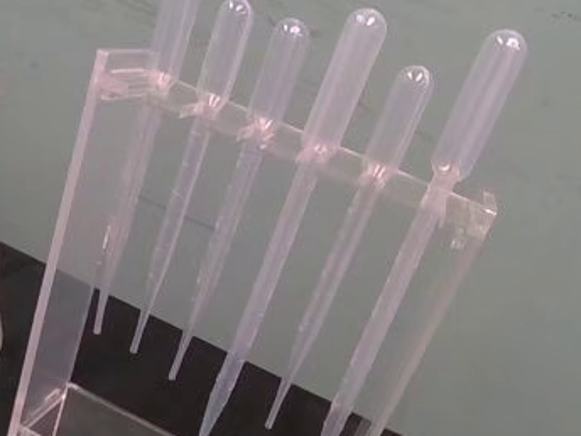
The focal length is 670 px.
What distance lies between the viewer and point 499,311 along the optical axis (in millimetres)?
656

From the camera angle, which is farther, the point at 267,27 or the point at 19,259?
the point at 267,27

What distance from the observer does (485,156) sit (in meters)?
0.633

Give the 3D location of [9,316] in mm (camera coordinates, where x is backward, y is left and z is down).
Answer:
(-396, 174, 61)

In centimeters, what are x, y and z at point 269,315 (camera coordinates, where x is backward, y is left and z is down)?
(-68.2, 2.2, 10.1)

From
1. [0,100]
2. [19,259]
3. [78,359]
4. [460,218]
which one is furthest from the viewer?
[0,100]

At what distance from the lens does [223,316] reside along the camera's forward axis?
690 millimetres

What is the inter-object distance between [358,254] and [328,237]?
0.033 m

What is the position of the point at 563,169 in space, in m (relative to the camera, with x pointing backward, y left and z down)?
(-0.617, -0.243, -0.042)

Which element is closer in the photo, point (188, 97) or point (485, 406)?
point (188, 97)

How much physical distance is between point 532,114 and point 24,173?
0.546m

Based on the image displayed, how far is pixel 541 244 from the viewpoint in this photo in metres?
0.635

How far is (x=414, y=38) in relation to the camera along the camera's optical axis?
62.6cm

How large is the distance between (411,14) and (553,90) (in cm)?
14.1

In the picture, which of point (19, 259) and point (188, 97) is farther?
point (19, 259)

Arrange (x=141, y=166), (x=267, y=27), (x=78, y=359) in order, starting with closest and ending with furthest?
(x=141, y=166), (x=78, y=359), (x=267, y=27)

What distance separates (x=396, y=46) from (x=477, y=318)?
0.892ft

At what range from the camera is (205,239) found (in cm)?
69.7

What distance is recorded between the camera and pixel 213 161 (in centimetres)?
67.7

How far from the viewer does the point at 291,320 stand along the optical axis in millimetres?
676

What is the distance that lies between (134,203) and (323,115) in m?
0.090

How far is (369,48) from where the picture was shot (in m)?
0.233

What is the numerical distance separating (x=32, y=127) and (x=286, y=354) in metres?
0.383
